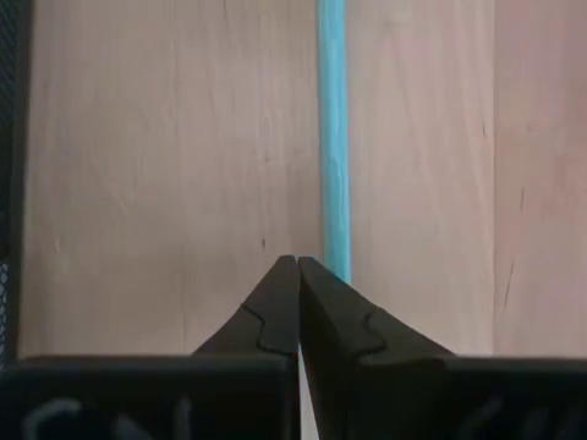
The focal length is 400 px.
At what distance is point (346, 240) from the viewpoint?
0.373 feet

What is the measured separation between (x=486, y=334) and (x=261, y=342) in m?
0.08

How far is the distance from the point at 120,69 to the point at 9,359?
92mm

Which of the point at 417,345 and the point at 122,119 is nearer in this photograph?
the point at 417,345

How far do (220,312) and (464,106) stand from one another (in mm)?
90

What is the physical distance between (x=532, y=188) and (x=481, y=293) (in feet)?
0.11

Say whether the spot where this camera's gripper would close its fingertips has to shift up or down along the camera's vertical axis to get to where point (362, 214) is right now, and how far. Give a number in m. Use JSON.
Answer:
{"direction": "up", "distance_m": 0.020}

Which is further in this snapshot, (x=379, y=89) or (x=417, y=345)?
(x=379, y=89)

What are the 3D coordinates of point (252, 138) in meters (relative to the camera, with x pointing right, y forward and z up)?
(-0.012, 0.112, 0.023)

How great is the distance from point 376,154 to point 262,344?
7.0cm

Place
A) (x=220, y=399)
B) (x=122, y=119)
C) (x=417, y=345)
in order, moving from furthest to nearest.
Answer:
(x=122, y=119)
(x=417, y=345)
(x=220, y=399)

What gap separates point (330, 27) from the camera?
0.368 feet

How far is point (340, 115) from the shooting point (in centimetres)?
11.3

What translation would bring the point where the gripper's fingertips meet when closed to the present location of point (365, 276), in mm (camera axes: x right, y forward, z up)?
(20, 5, 2)

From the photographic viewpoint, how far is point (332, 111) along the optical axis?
113 mm

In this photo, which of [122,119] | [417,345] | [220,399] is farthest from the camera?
[122,119]

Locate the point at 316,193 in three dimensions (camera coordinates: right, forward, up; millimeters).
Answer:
(6, 113, 7)

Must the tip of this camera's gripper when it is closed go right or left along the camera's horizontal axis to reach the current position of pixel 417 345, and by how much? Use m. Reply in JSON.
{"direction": "right", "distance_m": 0.020}

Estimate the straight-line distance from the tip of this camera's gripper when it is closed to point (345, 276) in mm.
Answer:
15

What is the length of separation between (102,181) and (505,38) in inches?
4.76

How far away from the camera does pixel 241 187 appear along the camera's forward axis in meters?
0.11

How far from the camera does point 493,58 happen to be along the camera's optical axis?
115 mm

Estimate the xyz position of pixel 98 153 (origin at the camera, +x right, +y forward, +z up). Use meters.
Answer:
(-0.056, 0.109, 0.019)

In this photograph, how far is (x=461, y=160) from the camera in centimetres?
11.5

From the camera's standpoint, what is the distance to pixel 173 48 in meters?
0.11

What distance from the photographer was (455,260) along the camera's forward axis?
0.381ft
